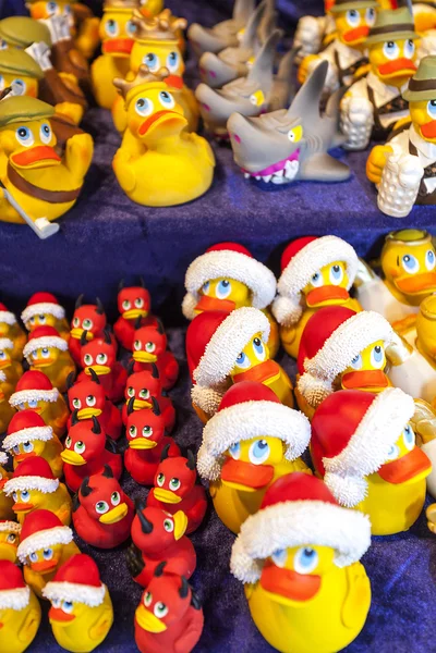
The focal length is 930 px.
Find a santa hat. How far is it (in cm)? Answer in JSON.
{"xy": [298, 526], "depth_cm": 45.4}
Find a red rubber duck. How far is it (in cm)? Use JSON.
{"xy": [179, 489], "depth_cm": 53.3}
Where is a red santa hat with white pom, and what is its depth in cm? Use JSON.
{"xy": [230, 270], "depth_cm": 61.2}
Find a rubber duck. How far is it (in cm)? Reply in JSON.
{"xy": [250, 450], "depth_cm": 50.6}
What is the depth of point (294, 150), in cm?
67.1
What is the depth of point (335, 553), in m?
0.475
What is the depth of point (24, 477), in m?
0.543
